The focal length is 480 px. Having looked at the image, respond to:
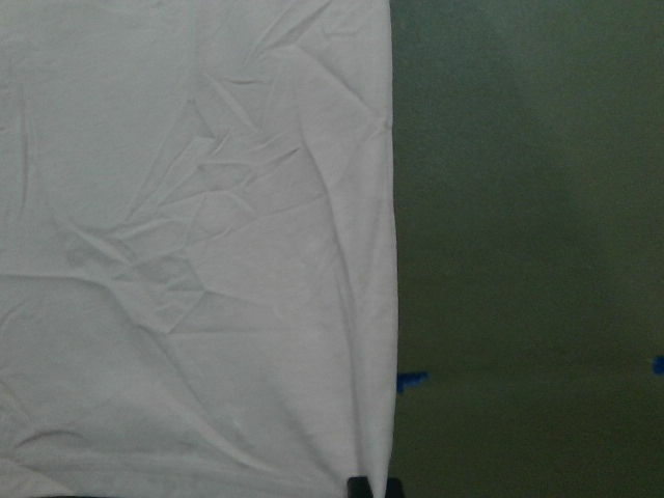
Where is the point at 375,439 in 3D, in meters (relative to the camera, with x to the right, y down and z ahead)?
(0.016, 0.072, 0.181)

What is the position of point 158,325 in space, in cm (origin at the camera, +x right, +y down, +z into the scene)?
(-10.2, 4.6, 28.0)

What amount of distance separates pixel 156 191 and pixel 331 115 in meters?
0.11

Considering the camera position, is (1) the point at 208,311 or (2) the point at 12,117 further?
(2) the point at 12,117

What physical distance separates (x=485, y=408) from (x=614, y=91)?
18.6cm

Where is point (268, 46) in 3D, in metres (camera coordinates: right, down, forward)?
(-0.037, -0.116, 0.276)

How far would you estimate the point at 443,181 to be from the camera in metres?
0.27

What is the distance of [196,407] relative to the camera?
26.7 cm

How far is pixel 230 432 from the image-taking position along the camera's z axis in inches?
10.14

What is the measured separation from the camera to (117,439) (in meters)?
0.28

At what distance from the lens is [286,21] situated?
0.27 m

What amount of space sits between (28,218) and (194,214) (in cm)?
10.8

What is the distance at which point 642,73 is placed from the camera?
0.26m

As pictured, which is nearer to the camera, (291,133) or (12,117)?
(291,133)

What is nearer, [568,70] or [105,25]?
[568,70]

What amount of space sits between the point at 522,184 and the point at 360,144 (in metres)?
0.09

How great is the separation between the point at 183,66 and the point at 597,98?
0.766 feet

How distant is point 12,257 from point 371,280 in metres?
0.23

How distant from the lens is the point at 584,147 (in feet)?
0.85

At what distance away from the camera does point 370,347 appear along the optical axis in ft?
0.65

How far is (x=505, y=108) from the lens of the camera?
0.863 feet
